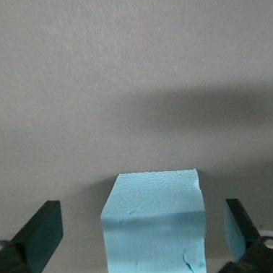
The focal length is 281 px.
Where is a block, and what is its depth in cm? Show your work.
Pixel: (153, 228)
Opposite edges: (102, 228), (205, 225)
Size in the image = sqrt((205 - 102)^2 + (228 - 225)^2) = 103 px
Actual size: about 5.5 cm
Depth = focal length * actual size / size in the image = 281 * 5.5 / 103 = 15.0 cm
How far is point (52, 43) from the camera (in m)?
0.192
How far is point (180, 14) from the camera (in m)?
0.185
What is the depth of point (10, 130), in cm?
20.3
